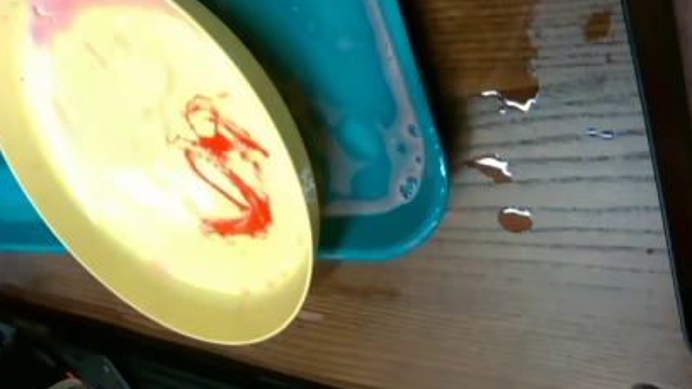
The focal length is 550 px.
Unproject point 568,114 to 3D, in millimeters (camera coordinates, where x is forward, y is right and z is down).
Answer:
(171, 69, -25)

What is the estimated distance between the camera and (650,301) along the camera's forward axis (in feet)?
0.65

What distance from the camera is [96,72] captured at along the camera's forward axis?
0.791ft

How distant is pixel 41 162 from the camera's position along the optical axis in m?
0.28

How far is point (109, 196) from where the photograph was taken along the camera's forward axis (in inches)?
11.04

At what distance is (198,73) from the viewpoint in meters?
0.21

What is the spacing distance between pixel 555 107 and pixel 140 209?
0.20 metres

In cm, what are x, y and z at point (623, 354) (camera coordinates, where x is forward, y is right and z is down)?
(21.9, 11.2, 6.5)

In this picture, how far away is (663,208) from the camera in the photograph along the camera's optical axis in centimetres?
12.9

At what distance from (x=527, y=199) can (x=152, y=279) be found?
7.94 inches

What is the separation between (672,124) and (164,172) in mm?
205

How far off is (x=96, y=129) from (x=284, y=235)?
105mm

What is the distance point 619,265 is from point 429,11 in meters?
0.11

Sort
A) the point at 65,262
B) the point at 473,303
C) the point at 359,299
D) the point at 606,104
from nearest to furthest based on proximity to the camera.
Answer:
1. the point at 606,104
2. the point at 473,303
3. the point at 359,299
4. the point at 65,262

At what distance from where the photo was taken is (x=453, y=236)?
8.74 inches

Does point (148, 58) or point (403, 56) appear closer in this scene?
point (403, 56)

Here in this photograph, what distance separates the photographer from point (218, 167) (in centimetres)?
23.8

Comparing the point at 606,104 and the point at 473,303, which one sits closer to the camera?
the point at 606,104

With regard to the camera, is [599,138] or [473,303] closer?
[599,138]

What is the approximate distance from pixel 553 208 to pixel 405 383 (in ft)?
0.49

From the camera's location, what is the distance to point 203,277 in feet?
0.94

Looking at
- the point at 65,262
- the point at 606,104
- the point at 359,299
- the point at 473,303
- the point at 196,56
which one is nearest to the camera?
the point at 606,104

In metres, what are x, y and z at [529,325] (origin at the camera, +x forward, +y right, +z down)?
(0.232, 0.078, 0.056)
